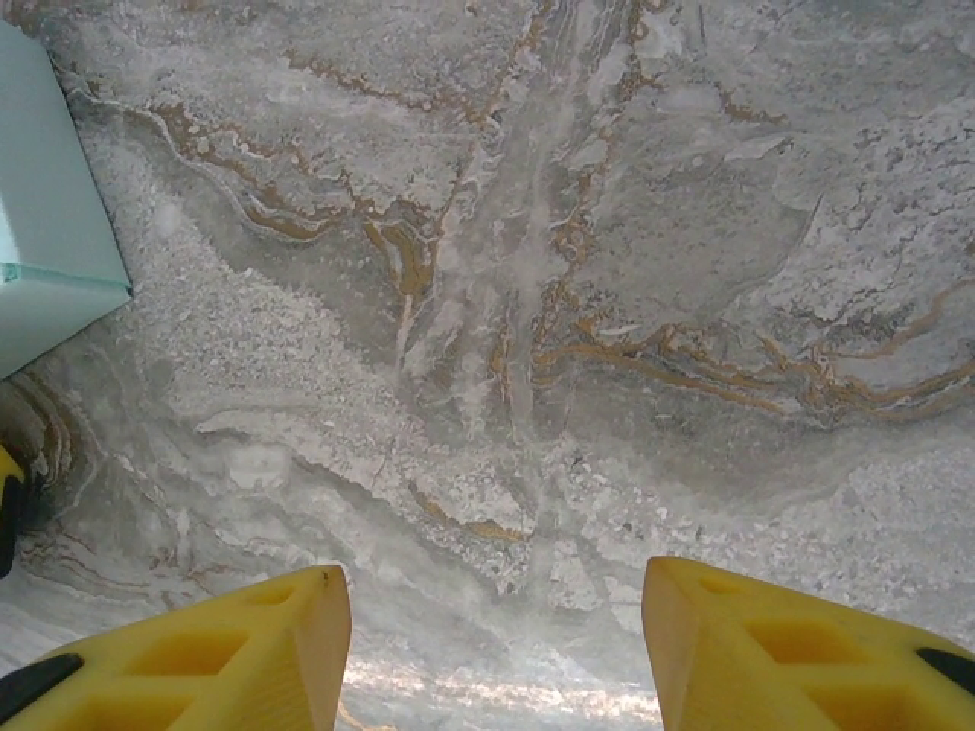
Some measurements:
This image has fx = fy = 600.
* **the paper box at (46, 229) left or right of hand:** left
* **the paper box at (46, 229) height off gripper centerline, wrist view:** up: 3.2 centimeters
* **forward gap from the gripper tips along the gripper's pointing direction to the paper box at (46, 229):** 11.8 centimeters
